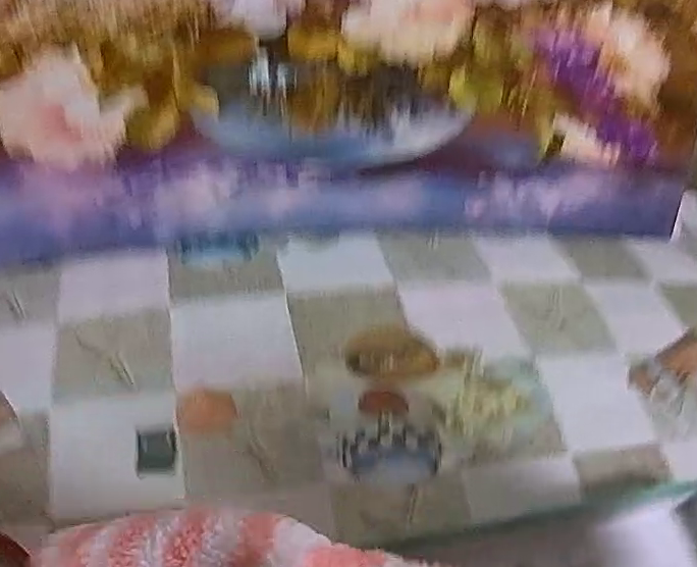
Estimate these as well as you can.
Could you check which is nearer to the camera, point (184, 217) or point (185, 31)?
Point (185, 31).
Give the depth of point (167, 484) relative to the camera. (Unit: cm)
27.4 centimeters.
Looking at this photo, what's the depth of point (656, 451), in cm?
32.8 centimeters.
